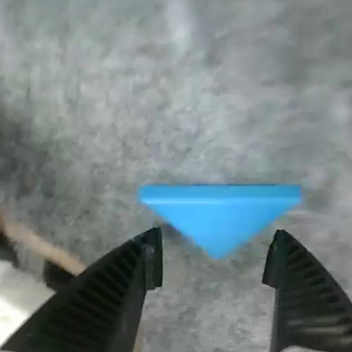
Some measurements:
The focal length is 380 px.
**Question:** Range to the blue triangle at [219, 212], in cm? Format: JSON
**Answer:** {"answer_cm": 12.2}

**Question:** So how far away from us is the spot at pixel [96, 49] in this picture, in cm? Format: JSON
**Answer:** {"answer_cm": 10.2}

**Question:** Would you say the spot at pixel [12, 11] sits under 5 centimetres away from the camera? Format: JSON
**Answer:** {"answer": false}

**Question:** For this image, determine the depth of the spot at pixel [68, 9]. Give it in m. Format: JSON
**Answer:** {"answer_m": 0.098}

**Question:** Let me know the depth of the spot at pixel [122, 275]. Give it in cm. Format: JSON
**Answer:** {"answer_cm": 10.3}

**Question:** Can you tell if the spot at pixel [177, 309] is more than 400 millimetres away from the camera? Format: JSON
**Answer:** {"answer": false}

